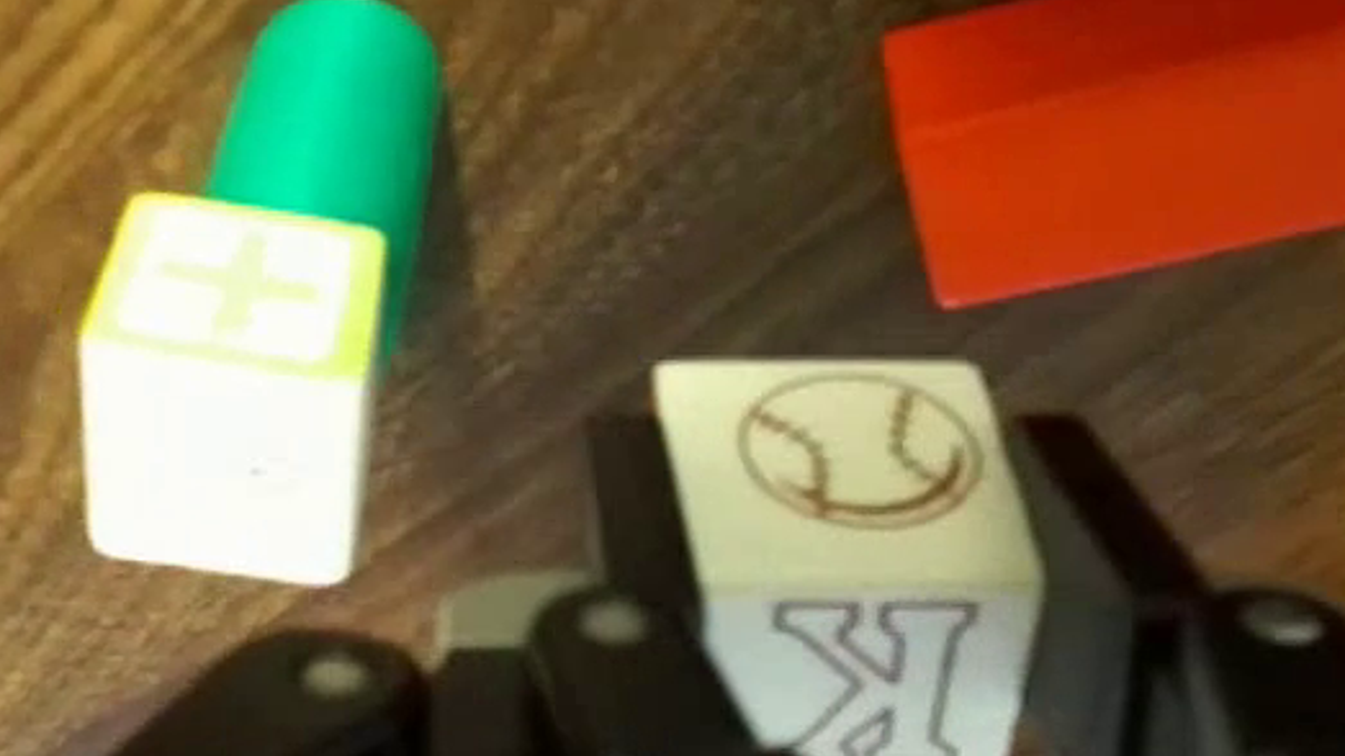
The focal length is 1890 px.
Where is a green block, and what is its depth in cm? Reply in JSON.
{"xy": [335, 104], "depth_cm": 24.4}
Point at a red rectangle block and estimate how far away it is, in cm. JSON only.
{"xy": [1143, 122], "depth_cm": 23.4}
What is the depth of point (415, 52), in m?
0.263
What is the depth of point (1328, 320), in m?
0.287
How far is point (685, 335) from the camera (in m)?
0.298
